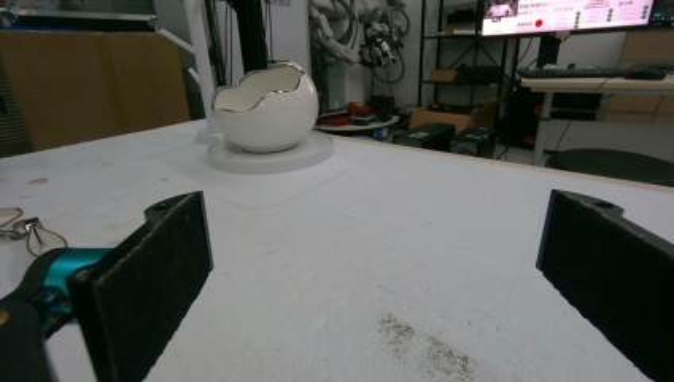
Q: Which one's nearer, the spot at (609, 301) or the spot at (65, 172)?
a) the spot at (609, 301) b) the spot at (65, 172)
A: a)
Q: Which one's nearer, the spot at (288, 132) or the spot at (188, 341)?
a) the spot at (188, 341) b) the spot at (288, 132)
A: a)
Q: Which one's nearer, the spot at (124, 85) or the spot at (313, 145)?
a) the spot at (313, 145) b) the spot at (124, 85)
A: a)
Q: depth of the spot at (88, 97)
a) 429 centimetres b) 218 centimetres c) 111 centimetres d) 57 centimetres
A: c)
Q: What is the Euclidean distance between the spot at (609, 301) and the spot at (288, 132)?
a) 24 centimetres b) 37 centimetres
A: b)
